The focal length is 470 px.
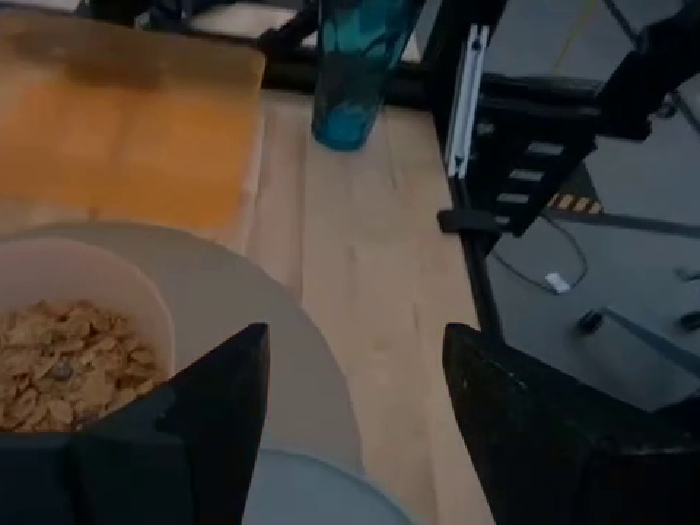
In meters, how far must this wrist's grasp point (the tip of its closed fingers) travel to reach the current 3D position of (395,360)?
0.273

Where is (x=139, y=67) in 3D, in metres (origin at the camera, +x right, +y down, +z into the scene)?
(-0.225, -0.208, 0.489)

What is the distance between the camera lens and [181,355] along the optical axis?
1.106 ft

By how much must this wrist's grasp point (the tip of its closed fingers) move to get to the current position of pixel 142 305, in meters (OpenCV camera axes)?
(-0.143, 0.009, 0.199)

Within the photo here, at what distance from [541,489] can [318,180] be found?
431 millimetres

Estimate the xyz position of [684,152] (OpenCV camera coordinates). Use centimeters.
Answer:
(168.1, -55.4, 246.8)

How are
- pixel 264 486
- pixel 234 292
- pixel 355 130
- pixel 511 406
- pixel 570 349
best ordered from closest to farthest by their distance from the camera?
pixel 511 406, pixel 264 486, pixel 234 292, pixel 355 130, pixel 570 349

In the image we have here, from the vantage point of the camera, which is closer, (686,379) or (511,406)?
(511,406)

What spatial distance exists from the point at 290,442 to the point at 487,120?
0.465m

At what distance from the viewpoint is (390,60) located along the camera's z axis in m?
0.455

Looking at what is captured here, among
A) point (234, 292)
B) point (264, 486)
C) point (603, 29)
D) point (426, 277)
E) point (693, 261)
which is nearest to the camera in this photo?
point (264, 486)

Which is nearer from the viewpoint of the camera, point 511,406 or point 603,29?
point 511,406

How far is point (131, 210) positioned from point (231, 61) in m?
0.195

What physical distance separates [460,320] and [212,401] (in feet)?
1.196

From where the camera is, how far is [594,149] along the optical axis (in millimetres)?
639

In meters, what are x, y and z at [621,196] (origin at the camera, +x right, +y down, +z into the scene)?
(1.186, -0.290, 2.131)

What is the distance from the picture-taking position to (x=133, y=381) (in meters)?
0.283

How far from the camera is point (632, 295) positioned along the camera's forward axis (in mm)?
1765

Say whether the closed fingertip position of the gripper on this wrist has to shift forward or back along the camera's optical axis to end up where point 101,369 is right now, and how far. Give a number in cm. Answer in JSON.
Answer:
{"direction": "forward", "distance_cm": 16.6}

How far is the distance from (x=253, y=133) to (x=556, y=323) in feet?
4.600

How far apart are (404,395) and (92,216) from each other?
0.989ft

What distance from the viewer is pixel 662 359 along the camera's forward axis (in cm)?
160.1

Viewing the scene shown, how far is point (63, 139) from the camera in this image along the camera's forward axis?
1.445 feet

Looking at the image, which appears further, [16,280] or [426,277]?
[426,277]

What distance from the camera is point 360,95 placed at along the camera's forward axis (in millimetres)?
475

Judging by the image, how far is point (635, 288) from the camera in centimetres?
178.8

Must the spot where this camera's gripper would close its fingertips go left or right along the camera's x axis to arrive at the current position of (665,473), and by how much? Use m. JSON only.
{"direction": "right", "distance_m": 0.029}
